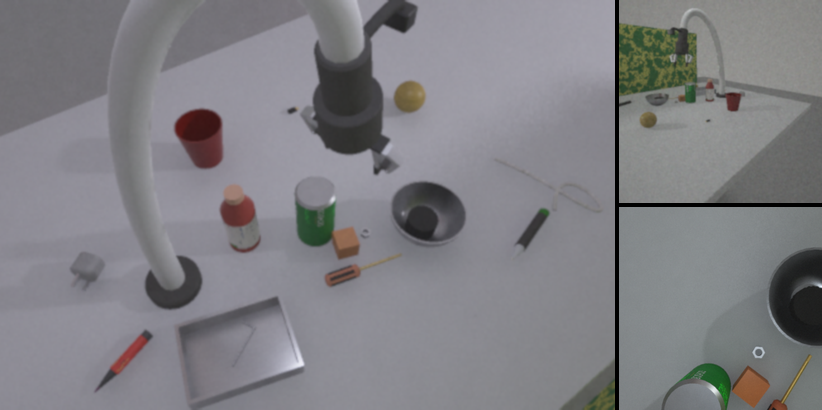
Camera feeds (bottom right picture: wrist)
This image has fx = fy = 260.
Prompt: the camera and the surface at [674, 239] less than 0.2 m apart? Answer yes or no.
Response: No

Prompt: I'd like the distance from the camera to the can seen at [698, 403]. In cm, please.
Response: The camera is 25.8 cm from the can seen at [698, 403].

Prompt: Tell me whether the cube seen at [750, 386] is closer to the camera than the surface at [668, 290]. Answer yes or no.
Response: Yes

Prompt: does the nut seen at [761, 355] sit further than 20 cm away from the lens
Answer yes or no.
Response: Yes

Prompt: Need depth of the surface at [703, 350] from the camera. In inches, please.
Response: I'd estimate 15.1 in.

